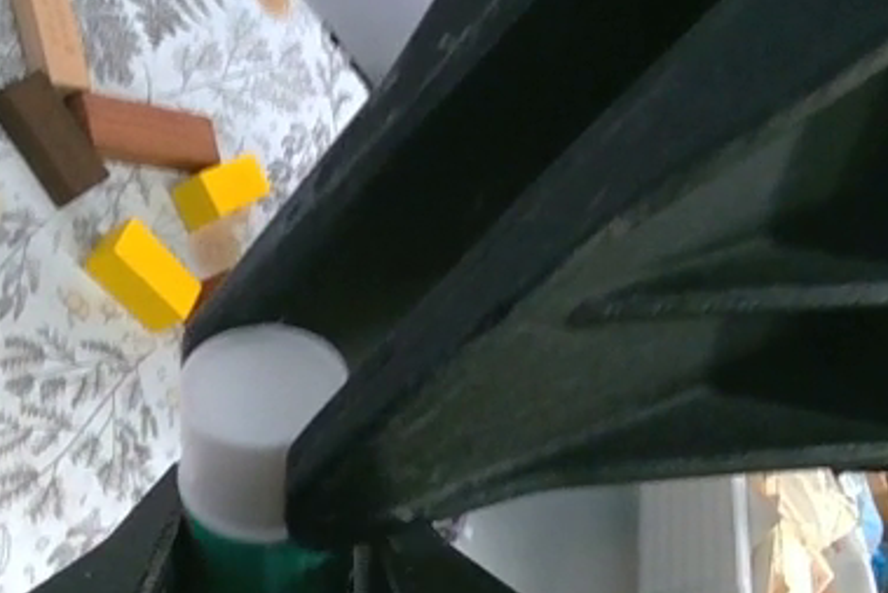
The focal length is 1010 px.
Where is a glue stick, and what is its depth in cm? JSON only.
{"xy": [261, 373], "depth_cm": 10.2}
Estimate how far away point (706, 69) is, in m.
0.087
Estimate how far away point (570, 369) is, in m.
0.103
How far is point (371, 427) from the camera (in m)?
0.096
